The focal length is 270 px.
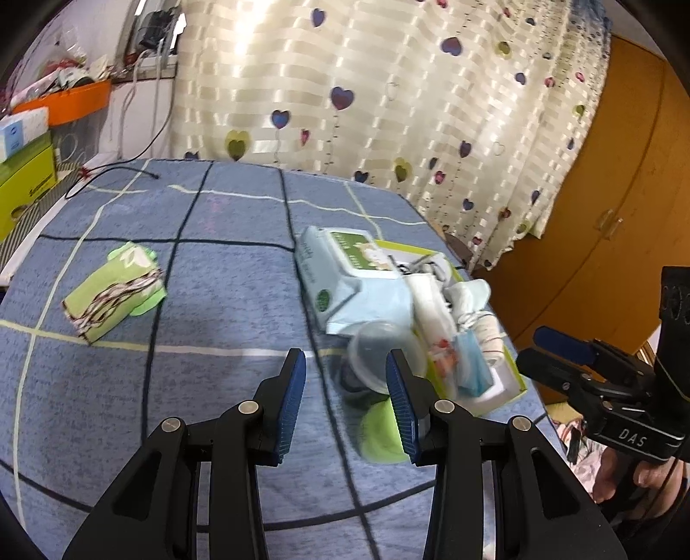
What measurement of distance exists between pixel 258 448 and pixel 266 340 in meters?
0.190

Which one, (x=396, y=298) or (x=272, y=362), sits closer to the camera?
(x=272, y=362)

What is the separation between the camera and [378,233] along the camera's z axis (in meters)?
0.481

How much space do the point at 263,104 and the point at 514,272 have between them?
109.6 cm

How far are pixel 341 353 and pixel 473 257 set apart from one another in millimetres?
974

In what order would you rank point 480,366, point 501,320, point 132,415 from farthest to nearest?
point 501,320 → point 480,366 → point 132,415

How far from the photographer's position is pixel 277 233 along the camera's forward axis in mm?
377

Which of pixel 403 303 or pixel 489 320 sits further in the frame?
pixel 489 320

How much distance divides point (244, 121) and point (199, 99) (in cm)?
12.4

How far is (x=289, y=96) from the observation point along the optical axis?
471 millimetres

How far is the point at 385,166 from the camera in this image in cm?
71.6

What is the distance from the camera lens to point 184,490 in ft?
0.151

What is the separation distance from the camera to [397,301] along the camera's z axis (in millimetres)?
273

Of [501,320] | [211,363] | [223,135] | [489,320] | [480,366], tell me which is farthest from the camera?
[501,320]

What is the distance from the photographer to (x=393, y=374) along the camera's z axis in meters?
0.105

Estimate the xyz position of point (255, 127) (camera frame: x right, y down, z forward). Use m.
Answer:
(-0.196, -0.361, 0.491)

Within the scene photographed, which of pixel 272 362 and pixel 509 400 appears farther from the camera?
pixel 509 400

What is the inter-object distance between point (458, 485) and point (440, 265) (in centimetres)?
37.2

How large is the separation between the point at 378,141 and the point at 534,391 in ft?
2.217

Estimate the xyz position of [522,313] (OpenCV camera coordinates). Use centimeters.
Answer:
(75.8, 10.5, 93.2)

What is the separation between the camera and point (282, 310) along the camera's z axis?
11.06 inches

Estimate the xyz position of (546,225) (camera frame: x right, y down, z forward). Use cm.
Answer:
(83.0, -25.8, 82.6)

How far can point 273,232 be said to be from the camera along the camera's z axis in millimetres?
375
